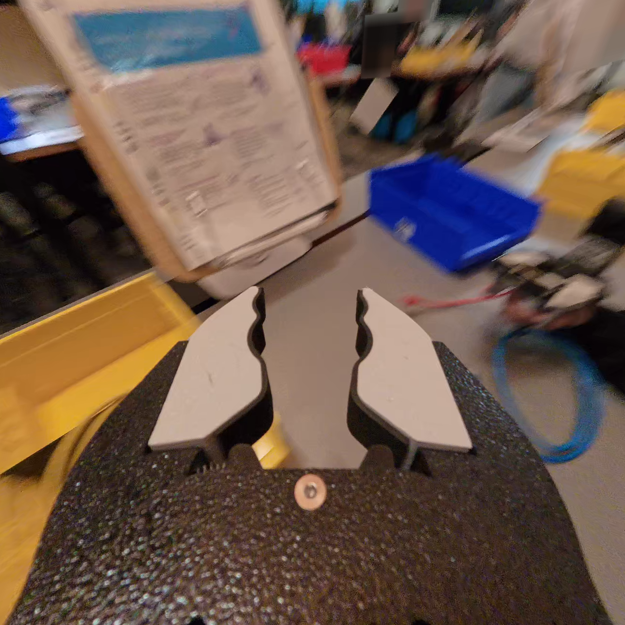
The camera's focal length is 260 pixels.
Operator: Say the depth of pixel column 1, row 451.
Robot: It's about 252 millimetres away.
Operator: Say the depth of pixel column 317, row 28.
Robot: It's about 4599 millimetres away.
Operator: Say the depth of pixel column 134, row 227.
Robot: It's about 322 millimetres away.
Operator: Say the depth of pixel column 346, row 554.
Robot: It's about 42 millimetres away.
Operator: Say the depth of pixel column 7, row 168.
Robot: It's about 476 millimetres away.
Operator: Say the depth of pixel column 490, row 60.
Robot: It's about 2971 millimetres away.
